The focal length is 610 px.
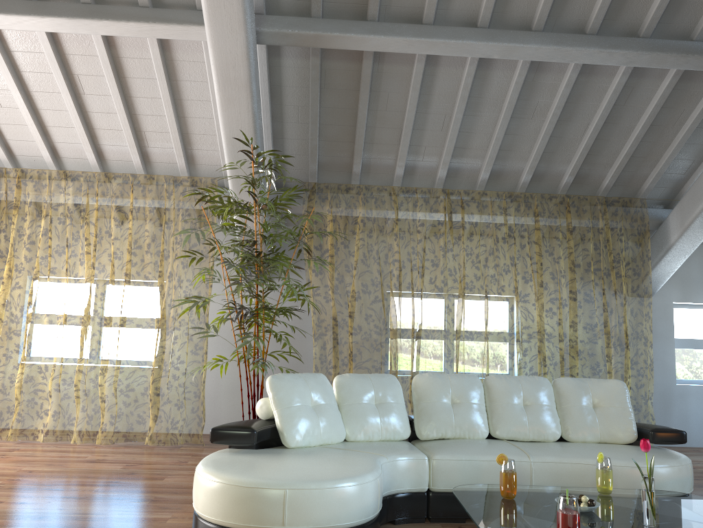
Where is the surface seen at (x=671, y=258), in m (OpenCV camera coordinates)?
(3.32, -0.06, 6.32)

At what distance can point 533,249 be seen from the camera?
1156 centimetres

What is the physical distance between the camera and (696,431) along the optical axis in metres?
6.79

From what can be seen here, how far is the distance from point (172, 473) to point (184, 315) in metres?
8.72

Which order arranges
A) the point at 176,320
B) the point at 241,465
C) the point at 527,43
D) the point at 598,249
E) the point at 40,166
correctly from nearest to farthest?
1. the point at 241,465
2. the point at 527,43
3. the point at 40,166
4. the point at 598,249
5. the point at 176,320

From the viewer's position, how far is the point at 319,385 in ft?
12.1

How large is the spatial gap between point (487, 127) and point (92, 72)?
11.5 ft

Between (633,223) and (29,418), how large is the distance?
1295 cm

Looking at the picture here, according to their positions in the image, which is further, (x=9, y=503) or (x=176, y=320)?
(x=176, y=320)

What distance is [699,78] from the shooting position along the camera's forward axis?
515 centimetres

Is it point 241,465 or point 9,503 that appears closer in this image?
point 241,465

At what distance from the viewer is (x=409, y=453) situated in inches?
134

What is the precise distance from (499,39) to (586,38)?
70 centimetres

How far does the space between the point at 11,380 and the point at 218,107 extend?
11.4 m

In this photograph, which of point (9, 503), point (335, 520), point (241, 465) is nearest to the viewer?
point (335, 520)

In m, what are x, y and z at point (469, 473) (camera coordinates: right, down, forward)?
(0.66, 1.17, 3.40)

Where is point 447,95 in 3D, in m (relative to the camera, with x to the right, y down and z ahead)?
(0.83, -1.47, 5.31)

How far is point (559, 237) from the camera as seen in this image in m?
11.5

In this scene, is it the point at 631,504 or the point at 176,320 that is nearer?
the point at 631,504

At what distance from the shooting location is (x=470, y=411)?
389cm

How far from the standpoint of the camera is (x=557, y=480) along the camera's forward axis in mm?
3423

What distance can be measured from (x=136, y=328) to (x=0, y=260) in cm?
376

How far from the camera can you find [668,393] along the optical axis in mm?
6827
